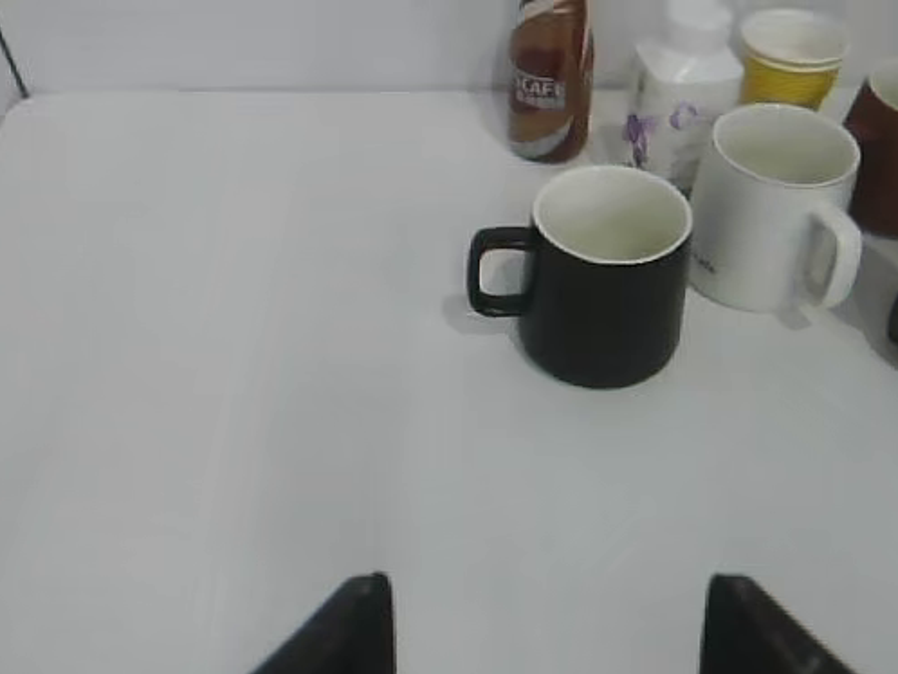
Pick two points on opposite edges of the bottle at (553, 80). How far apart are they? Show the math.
Actual size ~ 5.0 cm
Endpoints: (512, 80), (589, 81)
Apparent size = sqrt((589 - 512)**2 + (81 - 80)**2) = 77 px
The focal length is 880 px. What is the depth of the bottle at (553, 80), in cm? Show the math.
Depth = focal length * actual size / apparent size = 880 * 5.0 / 77 = 57.1 cm
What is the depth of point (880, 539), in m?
0.409
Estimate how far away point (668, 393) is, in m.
0.469
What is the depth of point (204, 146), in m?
0.612
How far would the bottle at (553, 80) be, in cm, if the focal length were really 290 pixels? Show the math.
Depth = focal length * actual size / apparent size = 290 * 5.0 / 77 = 18.8 cm
